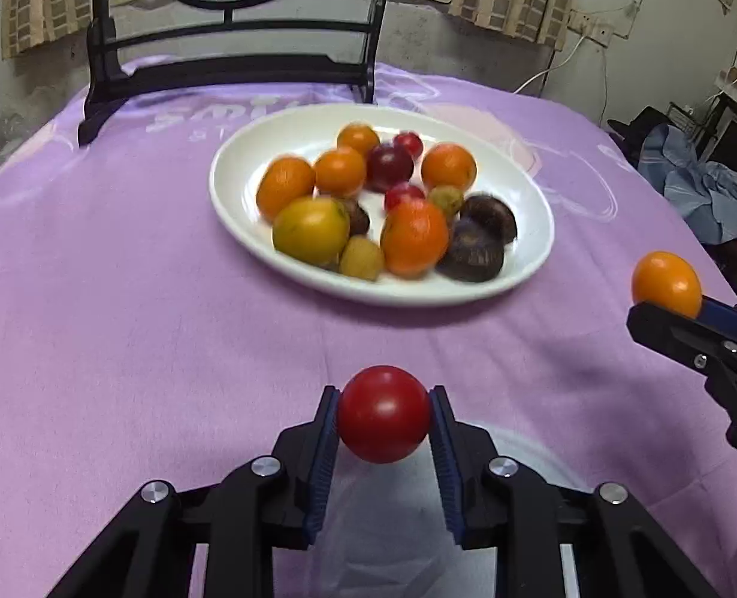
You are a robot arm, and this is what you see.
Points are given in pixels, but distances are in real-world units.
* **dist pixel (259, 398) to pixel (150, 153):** 27.5 centimetres
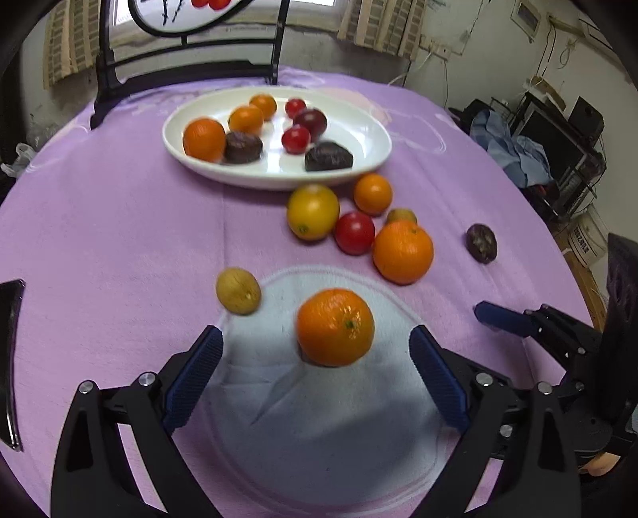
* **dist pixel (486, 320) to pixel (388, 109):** 40.1 centimetres
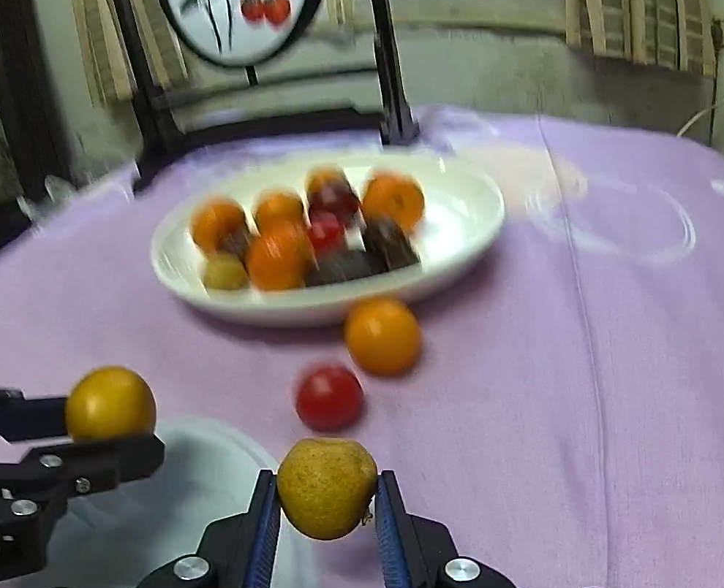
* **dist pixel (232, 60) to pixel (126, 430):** 51.1 centimetres
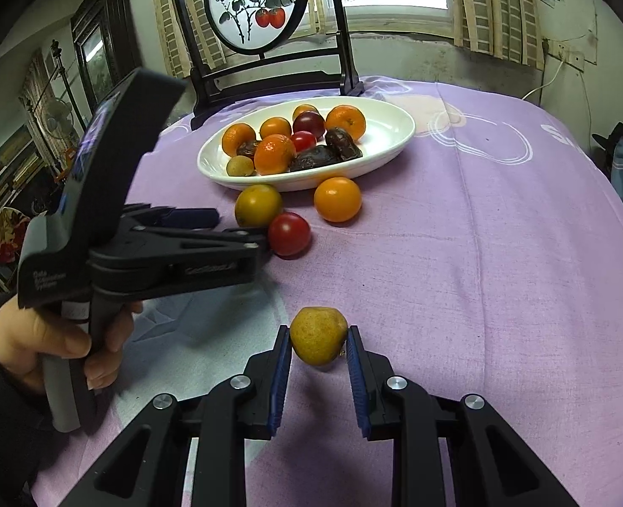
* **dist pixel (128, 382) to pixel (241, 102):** 59.9 centimetres
